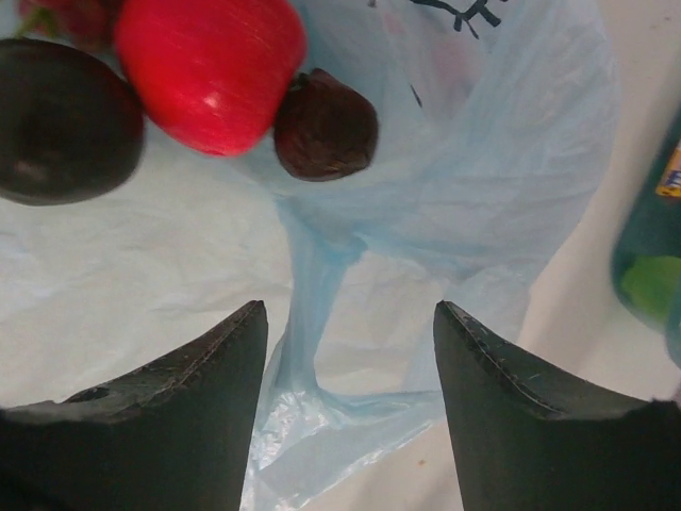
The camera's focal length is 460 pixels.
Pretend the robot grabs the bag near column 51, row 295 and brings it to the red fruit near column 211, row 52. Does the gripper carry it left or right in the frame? Right
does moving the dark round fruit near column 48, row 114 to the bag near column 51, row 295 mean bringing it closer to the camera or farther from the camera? Farther
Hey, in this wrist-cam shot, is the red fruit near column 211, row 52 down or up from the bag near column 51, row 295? Up
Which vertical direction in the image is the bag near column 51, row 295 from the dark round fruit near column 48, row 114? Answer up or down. Down
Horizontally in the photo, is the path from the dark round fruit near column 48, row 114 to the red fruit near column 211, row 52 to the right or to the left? Right
